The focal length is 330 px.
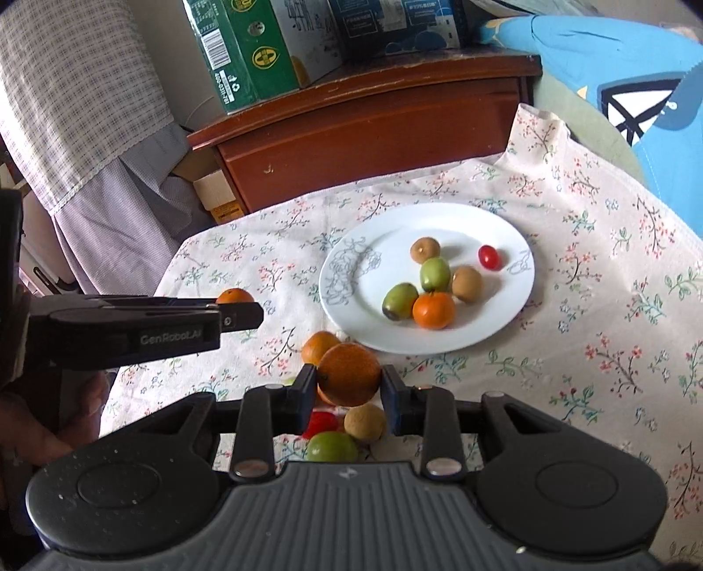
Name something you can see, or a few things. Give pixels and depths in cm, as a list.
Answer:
- white plate (377,245): 35.3 cm
- cherry tomato (489,257): 27.6 cm
- brown fruit (364,421): 20.1 cm
- green fruit (332,445): 19.1 cm

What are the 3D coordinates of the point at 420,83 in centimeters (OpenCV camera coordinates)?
(8.9, -25.9, 33.1)

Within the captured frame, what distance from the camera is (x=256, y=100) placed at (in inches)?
14.11

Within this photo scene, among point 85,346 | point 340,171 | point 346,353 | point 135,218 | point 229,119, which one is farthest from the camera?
point 135,218

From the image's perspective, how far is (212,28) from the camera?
283 millimetres

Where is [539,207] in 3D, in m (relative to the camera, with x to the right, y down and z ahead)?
(0.220, -0.101, 0.320)

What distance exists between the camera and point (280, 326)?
0.315 meters

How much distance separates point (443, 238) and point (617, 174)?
19.8cm

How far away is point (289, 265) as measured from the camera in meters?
0.378

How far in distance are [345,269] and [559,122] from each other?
12.48 inches

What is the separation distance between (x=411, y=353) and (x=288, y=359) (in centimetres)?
11.2

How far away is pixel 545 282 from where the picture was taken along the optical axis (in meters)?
0.255

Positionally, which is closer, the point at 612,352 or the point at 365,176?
the point at 612,352

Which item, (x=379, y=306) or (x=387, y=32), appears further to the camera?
(x=387, y=32)

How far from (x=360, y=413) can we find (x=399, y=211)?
0.248m

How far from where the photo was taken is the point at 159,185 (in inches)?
21.32

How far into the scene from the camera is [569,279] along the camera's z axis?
0.831 ft

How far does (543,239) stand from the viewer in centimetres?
29.7
